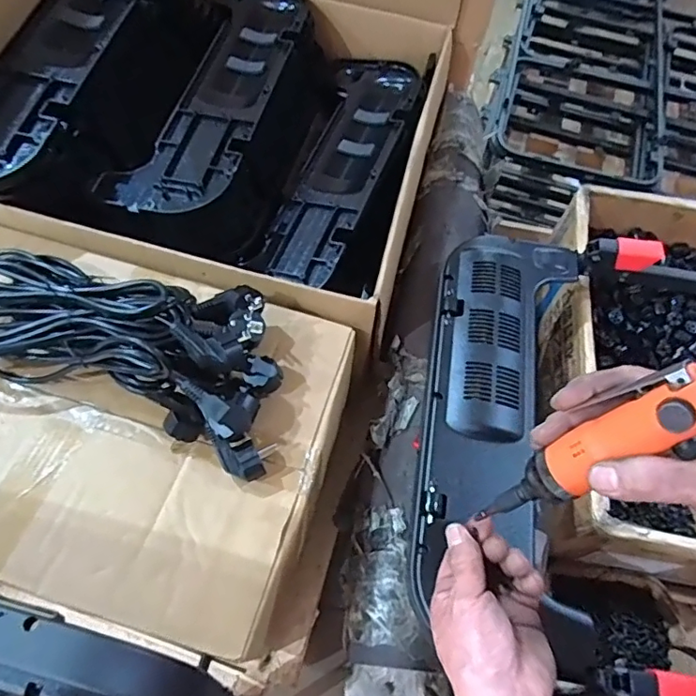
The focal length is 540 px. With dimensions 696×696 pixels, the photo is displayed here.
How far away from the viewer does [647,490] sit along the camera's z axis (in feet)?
1.067

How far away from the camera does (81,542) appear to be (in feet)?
1.587

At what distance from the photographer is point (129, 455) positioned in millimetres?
532

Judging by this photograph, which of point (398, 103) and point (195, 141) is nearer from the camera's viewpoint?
point (195, 141)

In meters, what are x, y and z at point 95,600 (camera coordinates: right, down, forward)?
(-0.214, 0.214, 0.458)

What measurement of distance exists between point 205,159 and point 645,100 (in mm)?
1844

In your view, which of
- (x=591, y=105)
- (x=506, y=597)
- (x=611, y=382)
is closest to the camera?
(x=611, y=382)

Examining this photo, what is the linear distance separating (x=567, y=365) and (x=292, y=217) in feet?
1.383

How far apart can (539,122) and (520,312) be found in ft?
5.475

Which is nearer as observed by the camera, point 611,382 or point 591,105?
point 611,382

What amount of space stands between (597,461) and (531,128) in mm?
1982

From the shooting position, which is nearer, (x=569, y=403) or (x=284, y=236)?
(x=569, y=403)

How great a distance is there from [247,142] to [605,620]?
0.759 m

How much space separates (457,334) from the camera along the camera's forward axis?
615 millimetres

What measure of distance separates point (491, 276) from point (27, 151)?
0.543m

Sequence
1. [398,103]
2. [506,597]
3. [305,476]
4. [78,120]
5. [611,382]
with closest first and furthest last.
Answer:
[611,382]
[506,597]
[305,476]
[78,120]
[398,103]

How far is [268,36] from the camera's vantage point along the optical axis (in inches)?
31.87

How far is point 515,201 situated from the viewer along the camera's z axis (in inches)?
67.23

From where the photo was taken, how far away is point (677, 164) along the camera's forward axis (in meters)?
2.006

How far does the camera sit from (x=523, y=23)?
2.020 metres

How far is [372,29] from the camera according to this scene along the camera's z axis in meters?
0.893

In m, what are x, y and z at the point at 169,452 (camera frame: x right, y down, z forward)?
(-0.178, 0.104, 0.541)

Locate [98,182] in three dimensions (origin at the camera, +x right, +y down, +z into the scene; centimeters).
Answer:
(-30.4, -20.1, 65.8)
